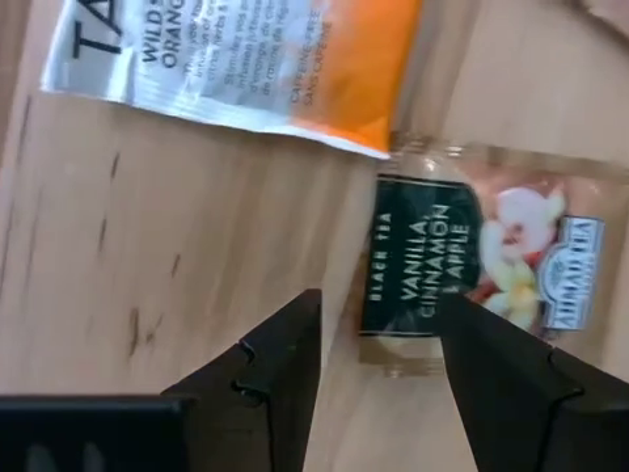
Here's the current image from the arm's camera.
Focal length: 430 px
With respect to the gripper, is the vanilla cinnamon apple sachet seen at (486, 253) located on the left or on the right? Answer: Right
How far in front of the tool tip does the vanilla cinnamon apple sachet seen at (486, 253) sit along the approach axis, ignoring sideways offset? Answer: 0.012 m
